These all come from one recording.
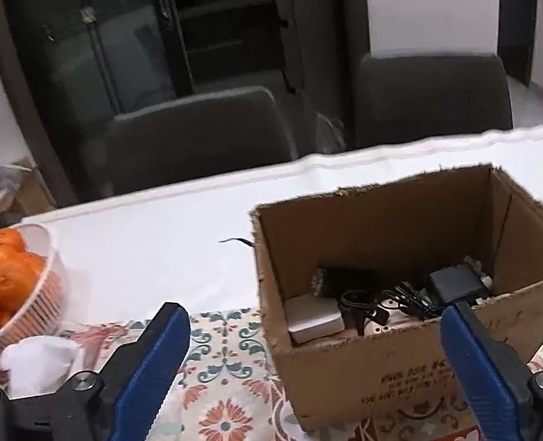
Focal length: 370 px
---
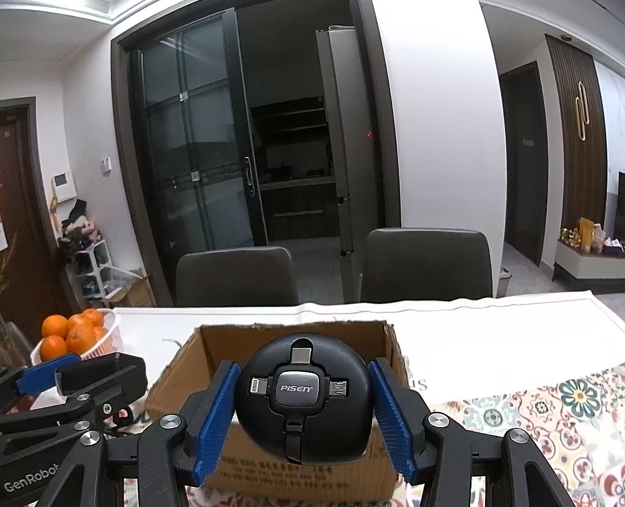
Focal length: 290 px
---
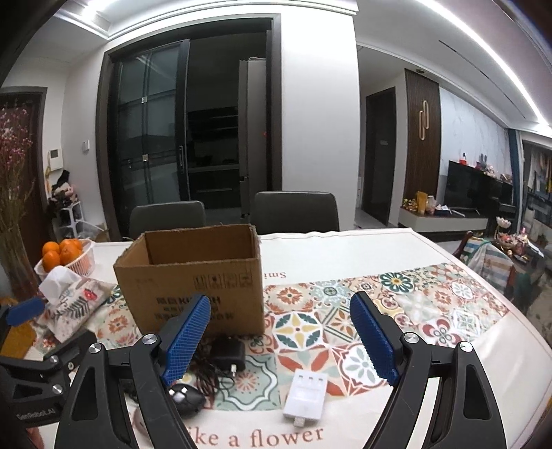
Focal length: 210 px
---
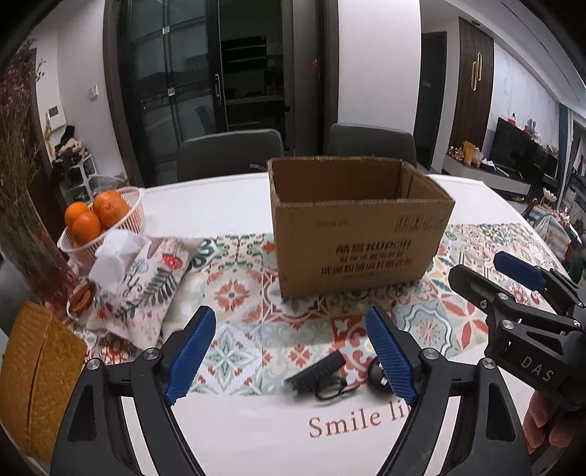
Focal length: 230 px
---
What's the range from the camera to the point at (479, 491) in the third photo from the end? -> 19.6 centimetres
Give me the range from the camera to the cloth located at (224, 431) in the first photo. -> 30.7 centimetres
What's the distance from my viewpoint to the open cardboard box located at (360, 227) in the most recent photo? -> 23.0 centimetres
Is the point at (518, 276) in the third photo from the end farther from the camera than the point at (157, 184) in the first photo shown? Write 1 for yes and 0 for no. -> 1
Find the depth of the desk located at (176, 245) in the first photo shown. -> 52.8 centimetres
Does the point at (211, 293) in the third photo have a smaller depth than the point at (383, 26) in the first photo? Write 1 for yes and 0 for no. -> 1
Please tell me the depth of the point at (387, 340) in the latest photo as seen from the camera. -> 8.2 centimetres
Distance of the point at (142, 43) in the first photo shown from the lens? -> 130.7 centimetres
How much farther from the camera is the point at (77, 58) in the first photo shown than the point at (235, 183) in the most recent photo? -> 71.7 centimetres
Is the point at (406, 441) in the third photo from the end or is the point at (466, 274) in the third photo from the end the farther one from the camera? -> The point at (466, 274) in the third photo from the end
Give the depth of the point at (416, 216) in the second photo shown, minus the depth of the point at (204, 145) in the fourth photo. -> 69.5 centimetres
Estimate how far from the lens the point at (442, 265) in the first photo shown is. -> 37.0 centimetres
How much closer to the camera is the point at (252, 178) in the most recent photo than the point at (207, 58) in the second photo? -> 66.5 centimetres
